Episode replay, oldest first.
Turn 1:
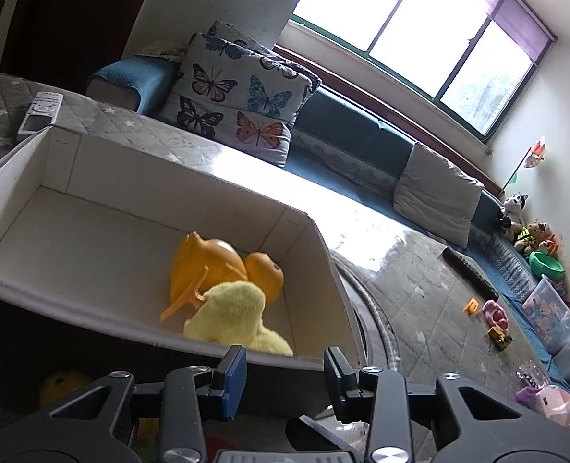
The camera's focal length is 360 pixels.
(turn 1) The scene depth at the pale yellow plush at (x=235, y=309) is 0.7 ft.
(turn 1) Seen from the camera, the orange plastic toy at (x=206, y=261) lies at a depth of 0.9 ft.
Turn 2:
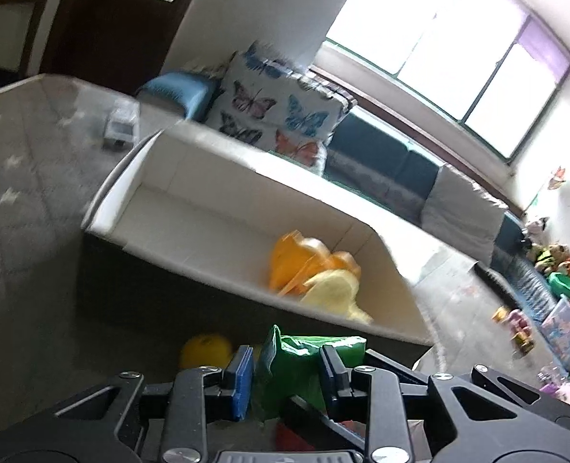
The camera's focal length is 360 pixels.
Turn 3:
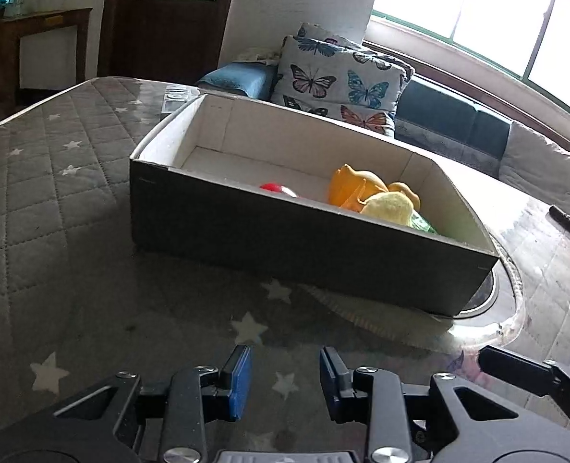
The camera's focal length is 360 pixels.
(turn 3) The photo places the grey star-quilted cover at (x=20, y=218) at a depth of 0.8 ft.
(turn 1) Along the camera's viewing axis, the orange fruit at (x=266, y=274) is 1.0 ft out.
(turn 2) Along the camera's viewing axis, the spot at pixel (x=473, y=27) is 7.5 ft out.
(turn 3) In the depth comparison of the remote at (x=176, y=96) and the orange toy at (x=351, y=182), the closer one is the orange toy.
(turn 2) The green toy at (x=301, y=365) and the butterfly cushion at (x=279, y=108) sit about 5.3 ft from each other.
